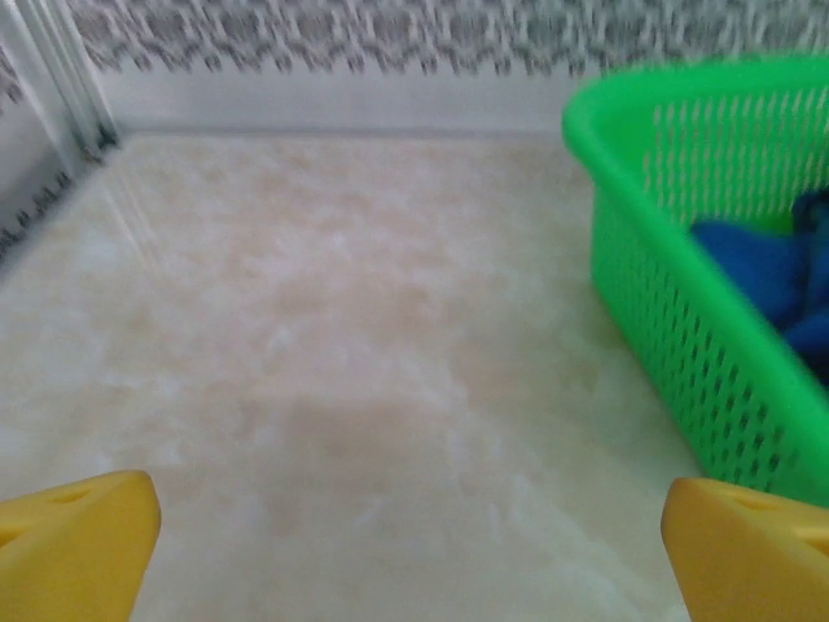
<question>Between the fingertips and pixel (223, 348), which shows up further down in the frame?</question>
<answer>the fingertips</answer>
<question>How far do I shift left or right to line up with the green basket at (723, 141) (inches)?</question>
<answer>right: 6.7 in</answer>
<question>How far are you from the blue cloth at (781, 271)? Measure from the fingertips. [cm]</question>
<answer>about 21.9 cm</answer>
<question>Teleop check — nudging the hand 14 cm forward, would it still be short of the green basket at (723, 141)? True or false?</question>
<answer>true</answer>
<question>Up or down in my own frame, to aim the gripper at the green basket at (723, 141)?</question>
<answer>up</answer>
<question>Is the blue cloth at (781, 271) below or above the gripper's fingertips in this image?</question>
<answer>above</answer>
